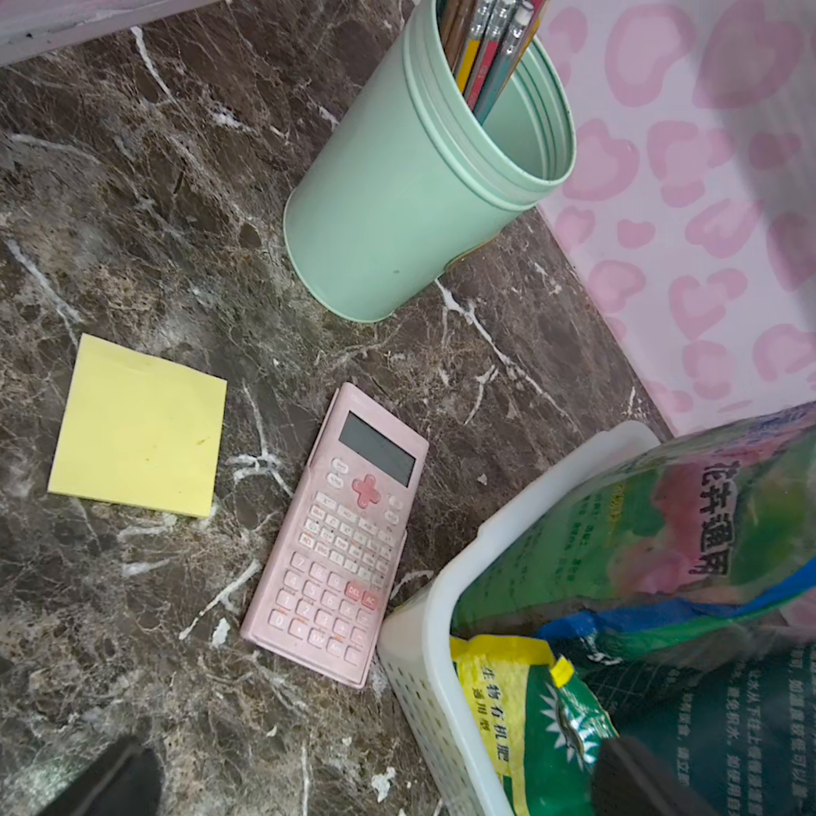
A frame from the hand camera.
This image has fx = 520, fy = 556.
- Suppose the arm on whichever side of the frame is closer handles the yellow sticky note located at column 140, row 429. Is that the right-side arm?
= no
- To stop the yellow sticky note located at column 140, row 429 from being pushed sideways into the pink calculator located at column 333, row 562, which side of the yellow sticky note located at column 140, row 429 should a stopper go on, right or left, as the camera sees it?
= right
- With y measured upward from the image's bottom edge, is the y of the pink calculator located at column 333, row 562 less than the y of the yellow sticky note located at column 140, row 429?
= yes
